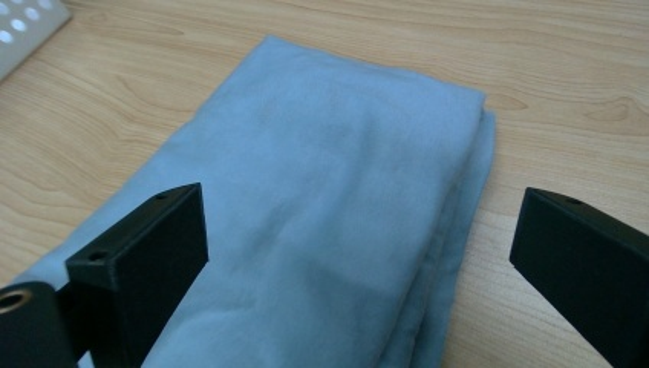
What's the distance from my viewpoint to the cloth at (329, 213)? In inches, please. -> 5.4 inches
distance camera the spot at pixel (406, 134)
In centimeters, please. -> 14.7 centimeters
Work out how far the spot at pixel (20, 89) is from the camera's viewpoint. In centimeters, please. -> 27.6 centimeters
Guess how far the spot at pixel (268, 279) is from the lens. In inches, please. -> 5.5 inches
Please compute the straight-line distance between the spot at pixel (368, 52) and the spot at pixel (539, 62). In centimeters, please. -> 10.7 centimeters
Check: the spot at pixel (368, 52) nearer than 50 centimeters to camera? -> yes
